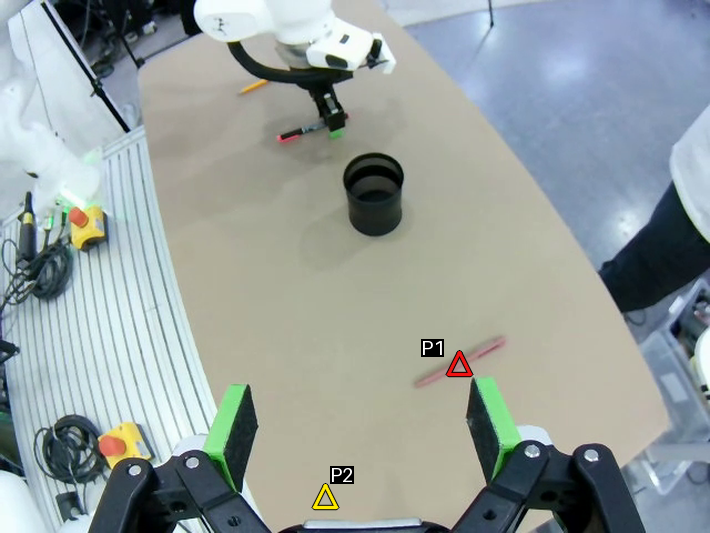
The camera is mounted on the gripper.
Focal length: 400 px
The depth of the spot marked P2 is 48 cm.
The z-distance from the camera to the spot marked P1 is 52 cm.
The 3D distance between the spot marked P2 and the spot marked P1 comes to 25 cm.
